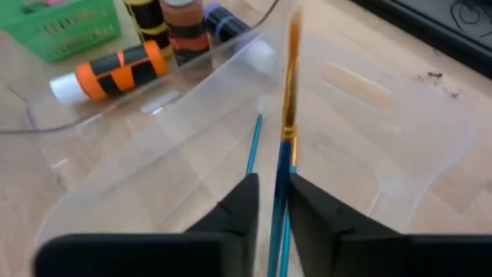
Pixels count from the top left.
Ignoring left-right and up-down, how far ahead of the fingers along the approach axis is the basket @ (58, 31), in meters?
Around 0.183 m to go.

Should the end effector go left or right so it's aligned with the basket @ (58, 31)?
Hmm, left.

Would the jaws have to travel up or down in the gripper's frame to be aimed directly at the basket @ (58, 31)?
It's up in the gripper's frame.

